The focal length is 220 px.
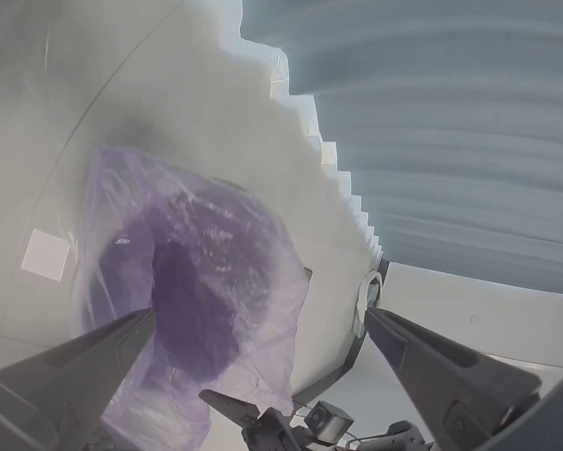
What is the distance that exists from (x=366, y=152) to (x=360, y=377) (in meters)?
1.839

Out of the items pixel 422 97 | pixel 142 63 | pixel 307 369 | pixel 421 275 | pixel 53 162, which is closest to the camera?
pixel 53 162

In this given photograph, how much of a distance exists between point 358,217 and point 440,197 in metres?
0.486

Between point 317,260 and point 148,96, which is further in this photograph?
point 317,260

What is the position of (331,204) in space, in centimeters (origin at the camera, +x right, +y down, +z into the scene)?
(21.2, -8.7, 93.5)

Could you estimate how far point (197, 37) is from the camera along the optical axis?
0.347 metres

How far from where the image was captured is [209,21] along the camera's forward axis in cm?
35.3

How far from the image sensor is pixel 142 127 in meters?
0.317

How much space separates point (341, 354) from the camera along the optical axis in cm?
171.3

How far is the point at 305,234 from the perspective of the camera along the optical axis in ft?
2.652

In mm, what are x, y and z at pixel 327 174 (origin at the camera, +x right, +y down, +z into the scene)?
(183, -197, 866)

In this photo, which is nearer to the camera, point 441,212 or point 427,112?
point 427,112

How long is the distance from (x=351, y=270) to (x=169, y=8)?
1.400 metres

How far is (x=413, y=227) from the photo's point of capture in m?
1.155

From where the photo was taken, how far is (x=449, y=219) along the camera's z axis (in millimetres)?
921

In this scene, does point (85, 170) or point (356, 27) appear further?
point (356, 27)

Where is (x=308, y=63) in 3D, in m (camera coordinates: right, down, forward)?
(0.081, -0.421, 0.500)

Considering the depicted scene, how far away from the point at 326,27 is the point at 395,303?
2143 mm

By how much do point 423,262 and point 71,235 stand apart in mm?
2072

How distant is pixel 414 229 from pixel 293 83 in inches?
40.42

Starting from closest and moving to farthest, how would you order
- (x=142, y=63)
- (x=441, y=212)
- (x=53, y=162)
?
(x=53, y=162)
(x=142, y=63)
(x=441, y=212)

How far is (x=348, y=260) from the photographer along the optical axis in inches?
48.98

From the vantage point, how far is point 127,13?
22.7cm
